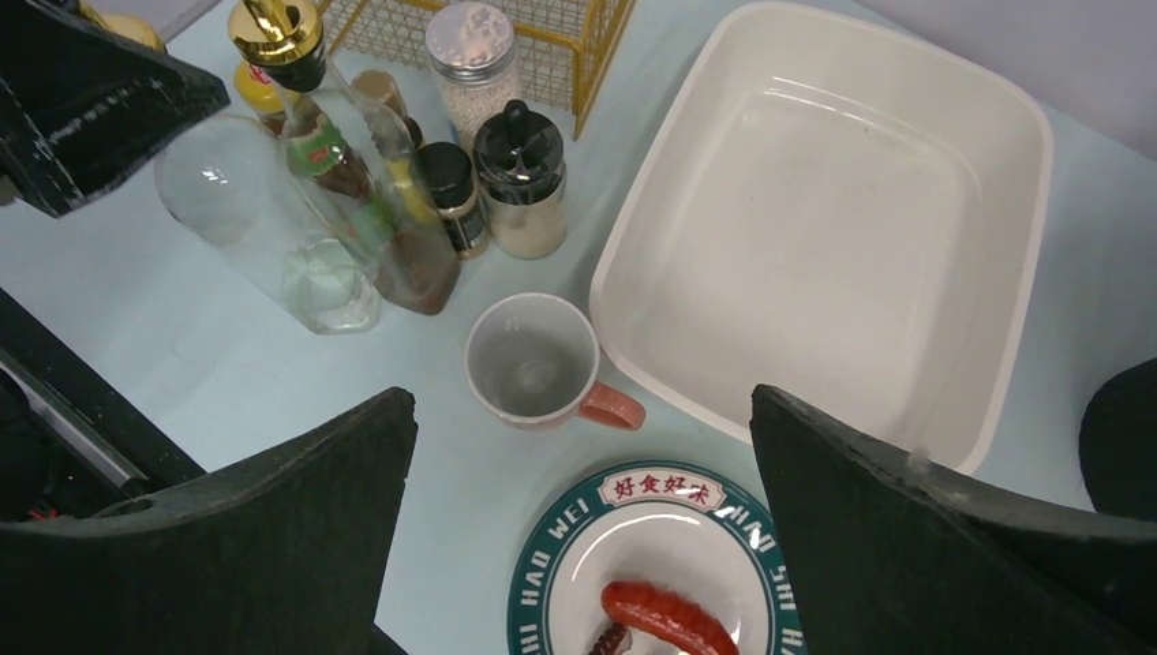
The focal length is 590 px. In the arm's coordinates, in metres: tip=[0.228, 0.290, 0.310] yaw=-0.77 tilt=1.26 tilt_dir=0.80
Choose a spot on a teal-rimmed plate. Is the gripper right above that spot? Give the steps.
Teal-rimmed plate: pixel (656, 521)
Where the gripper would land: (586, 502)
Offset right in the picture ≈ 0.049 m
Offset up in the picture ≈ -0.013 m
Picture right, in the arm's axes = (cos(yaw), sin(yaw)) = (cos(-0.77), sin(-0.77)) = (0.718, -0.696)
Picture up, in the arm's axes = (-sin(yaw), cos(yaw)) = (0.696, 0.718)
Move = offset right · picture right + offset up · picture up = 0.049 · (0.718, -0.696) + (-0.013) · (0.696, 0.718) = (0.026, -0.043) m
Goal = tip + move = (0.228, 0.290) + (0.026, -0.043) = (0.254, 0.247) m
Distance to move = √(0.026² + (-0.043)²) = 0.050 m
Lined up (within 0.02 m)? 0.050 ≥ 0.02, so no
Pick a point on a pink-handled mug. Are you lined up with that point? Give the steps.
Pink-handled mug: pixel (532, 341)
Where the gripper would land: (586, 502)
Offset right in the picture ≈ -0.037 m
Offset up in the picture ≈ 0.105 m
Picture right, in the arm's axes = (cos(yaw), sin(yaw)) = (cos(-0.77), sin(-0.77)) = (0.718, -0.696)
Picture up, in the arm's axes = (-sin(yaw), cos(yaw)) = (0.696, 0.718)
Move = offset right · picture right + offset up · picture up = -0.037 · (0.718, -0.696) + 0.105 · (0.696, 0.718) = (0.047, 0.101) m
Goal = tip + move = (0.228, 0.290) + (0.047, 0.101) = (0.275, 0.391) m
Distance to move = √(0.047² + 0.101²) = 0.111 m
Lined up (within 0.02 m)? 0.111 ≥ 0.02, so no
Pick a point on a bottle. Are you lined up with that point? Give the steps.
Bottle: pixel (347, 143)
Where the gripper would land: (586, 502)
Offset right in the picture ≈ -0.116 m
Offset up in the picture ≈ 0.151 m
Picture right, in the arm's axes = (cos(yaw), sin(yaw)) = (cos(-0.77), sin(-0.77)) = (0.718, -0.696)
Picture up, in the arm's axes = (-sin(yaw), cos(yaw)) = (0.696, 0.718)
Move = offset right · picture right + offset up · picture up = -0.116 · (0.718, -0.696) + 0.151 · (0.696, 0.718) = (0.022, 0.189) m
Goal = tip + move = (0.228, 0.290) + (0.022, 0.189) = (0.250, 0.479) m
Distance to move = √(0.022² + 0.189²) = 0.190 m
Lined up (within 0.02 m)? 0.190 ≥ 0.02, so no
